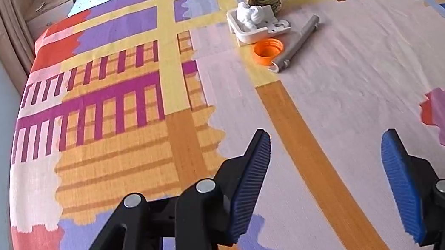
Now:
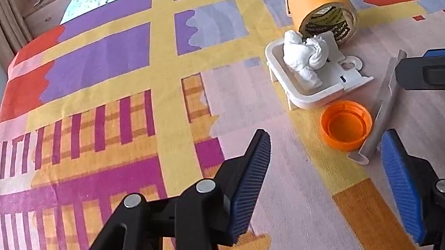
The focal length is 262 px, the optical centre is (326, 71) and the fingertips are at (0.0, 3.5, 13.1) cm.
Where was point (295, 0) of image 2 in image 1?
out of view
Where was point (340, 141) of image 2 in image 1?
[262, 56]
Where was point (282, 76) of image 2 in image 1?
[235, 26]
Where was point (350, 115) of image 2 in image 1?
[273, 47]
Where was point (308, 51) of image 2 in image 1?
[250, 11]
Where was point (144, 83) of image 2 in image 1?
[153, 37]
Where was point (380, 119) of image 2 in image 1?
[289, 48]
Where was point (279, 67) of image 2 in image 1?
[233, 21]
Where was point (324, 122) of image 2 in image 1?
[256, 49]
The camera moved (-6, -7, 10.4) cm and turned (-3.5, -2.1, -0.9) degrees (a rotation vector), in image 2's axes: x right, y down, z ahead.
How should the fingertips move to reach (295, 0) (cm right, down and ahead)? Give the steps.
Same point in image 1: out of view, so can't triangulate
Depth ≈ 18.9 cm
Right of the camera ≈ -2.4 cm
Down from the camera ≈ -5.3 cm
From the fingertips = (right, down, depth) − fingertips = (-2.4, -5.3, 18.9) − (0.0, 3.5, 13.1) = (-2.4, -8.8, 5.8) cm
Between the fingers? no
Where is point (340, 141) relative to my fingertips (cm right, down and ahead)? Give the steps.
Same point in image 1: (262, 56)
Lens distortion: small
Corrected for the turn = (262, 56) rotated by (3.5, 2.1, 0.9) degrees = (272, 39)
Disparity in y = 39 − 141 = -102 px
Pixels from centre = 39 − 71 = -32 px
Depth = (focal length × move down − pixels from centre × move ahead) / disparity = (262 × (-7) − (-32) × 10.4) / (-102) = (-1834 − (-332.8)) / (-102) = -1501.2 / (-102) = 14.7 cm
Right of the camera = (x − centre x) × depth / focal length = (340 − 326) × 14.7 / 262 = 0.8 cm
Down from the camera = (y − centre y) × depth / focal length = (141 − 71) × 14.7 / 262 = 3.9 cm
From the fingertips = (right, down, depth) − fingertips = (0.8, 3.9, 14.7) − (0.0, 3.5, 13.1) = (0.8, 0.4, 1.6) cm
Between the fingers? maybe
